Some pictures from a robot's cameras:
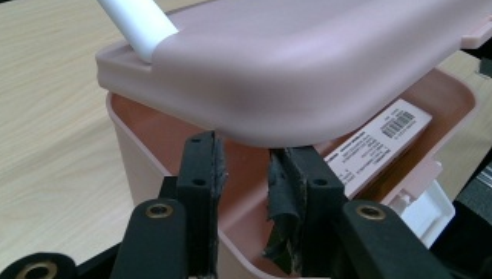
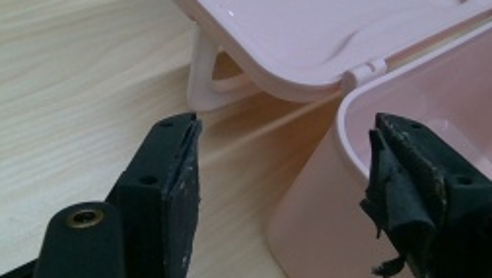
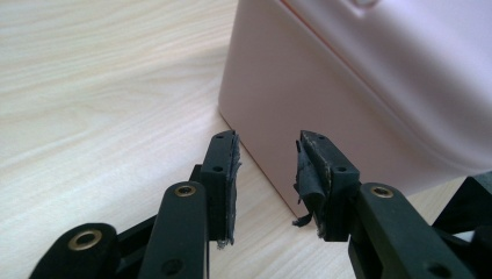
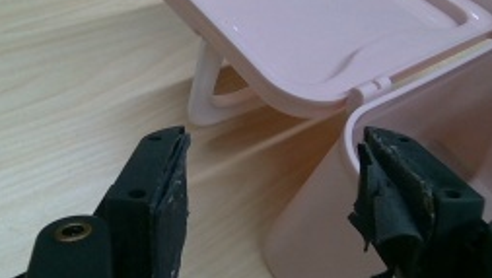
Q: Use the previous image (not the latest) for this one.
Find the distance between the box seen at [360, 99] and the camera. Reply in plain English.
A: From the lens, the box seen at [360, 99] is about 0.110 meters away.
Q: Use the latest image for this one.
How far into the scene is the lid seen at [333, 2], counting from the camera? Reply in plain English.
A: From where the picture was taken, the lid seen at [333, 2] is about 0.285 meters away.
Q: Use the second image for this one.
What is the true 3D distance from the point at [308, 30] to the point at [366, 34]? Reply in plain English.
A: Measured in 3D, the distance from the point at [308, 30] to the point at [366, 34] is 0.033 meters.
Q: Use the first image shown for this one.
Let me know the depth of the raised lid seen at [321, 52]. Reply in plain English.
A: The raised lid seen at [321, 52] lies at roughly 0.086 meters from the camera.
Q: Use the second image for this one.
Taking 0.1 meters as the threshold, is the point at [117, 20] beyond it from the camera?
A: Yes.
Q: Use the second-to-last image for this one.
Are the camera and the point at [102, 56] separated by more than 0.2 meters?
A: Yes.
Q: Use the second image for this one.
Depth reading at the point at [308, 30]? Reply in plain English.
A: The distance from the camera to the point at [308, 30] is 0.239 meters.
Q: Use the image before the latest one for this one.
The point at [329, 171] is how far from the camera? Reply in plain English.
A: The point at [329, 171] has a depth from the camera of 0.077 meters.
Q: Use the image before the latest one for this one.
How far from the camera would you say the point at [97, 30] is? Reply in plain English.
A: Looking through the camera, the point at [97, 30] is about 0.252 meters away.
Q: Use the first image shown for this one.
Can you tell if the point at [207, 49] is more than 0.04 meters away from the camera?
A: Yes.
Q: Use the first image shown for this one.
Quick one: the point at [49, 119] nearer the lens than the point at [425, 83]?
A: No.
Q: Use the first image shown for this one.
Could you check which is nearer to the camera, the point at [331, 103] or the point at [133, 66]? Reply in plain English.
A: Looking at the point at [331, 103] and the point at [133, 66], what sits nearer the lens is the point at [331, 103].
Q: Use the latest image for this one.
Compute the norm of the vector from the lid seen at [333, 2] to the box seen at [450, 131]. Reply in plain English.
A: The distance separating the lid seen at [333, 2] and the box seen at [450, 131] is roughly 0.139 meters.
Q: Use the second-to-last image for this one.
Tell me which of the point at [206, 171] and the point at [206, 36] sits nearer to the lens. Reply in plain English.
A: Between the point at [206, 171] and the point at [206, 36], the one more in the foreground is the point at [206, 171].
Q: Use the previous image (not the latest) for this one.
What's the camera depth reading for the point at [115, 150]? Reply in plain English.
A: The depth at the point at [115, 150] is 0.194 meters.
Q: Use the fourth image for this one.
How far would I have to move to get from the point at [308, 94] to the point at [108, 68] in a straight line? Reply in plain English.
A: The point at [308, 94] and the point at [108, 68] are 0.183 meters apart.
